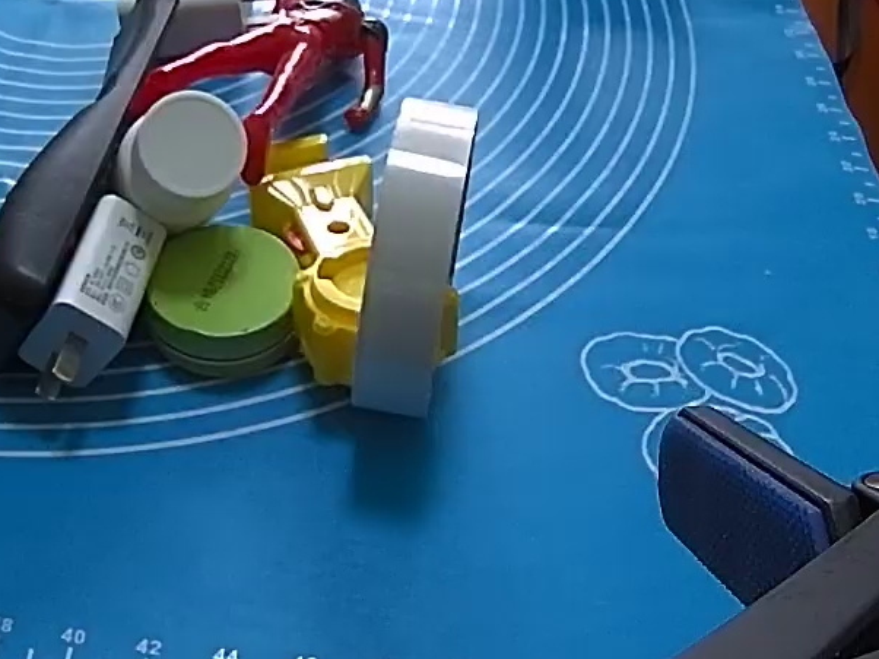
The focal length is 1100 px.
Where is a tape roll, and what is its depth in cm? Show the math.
Position in the image: (424, 177)
Opposite edges: (388, 413), (435, 102)
Apparent size = √((435 − 388)² + (413 − 102)²) = 315 px
True size ≈ 8.0 cm
Distance = focal length × true size / apparent size = 1100 × 8.0 / 315 = 27.9 cm
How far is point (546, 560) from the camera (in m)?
0.272
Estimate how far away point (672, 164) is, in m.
0.398
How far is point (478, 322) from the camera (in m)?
0.337
